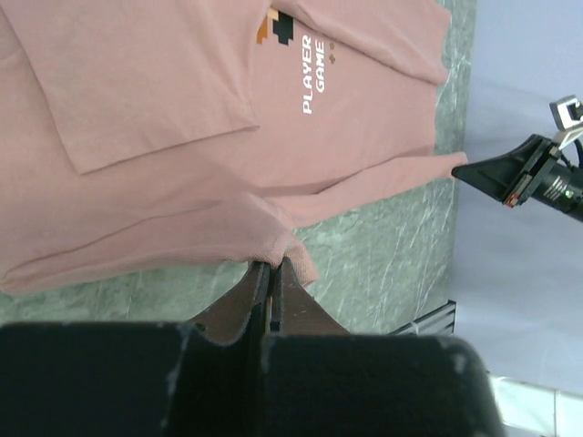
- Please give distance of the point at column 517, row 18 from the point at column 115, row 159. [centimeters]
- approx. 75.7 cm
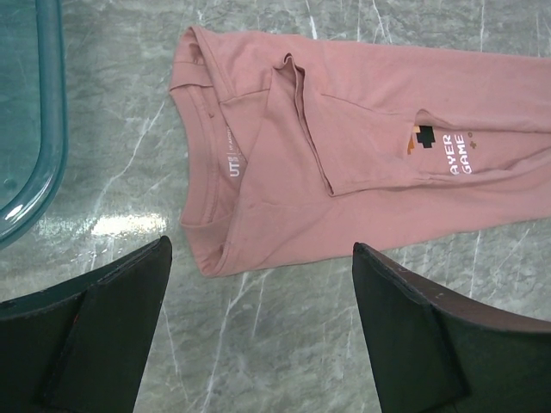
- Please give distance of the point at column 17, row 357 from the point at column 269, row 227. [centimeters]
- approx. 25.2 cm
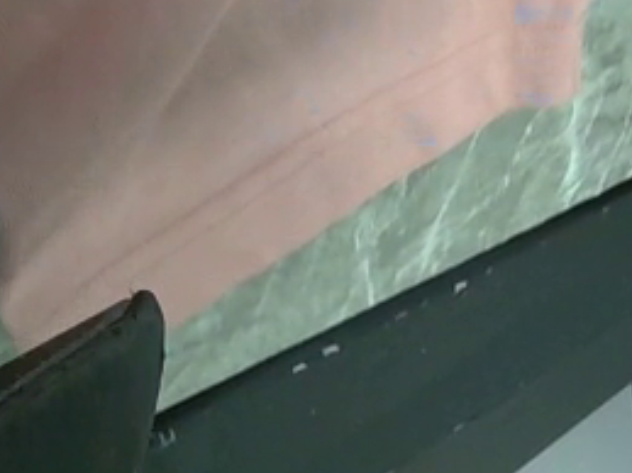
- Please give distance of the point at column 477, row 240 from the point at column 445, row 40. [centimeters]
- approx. 7.8 cm
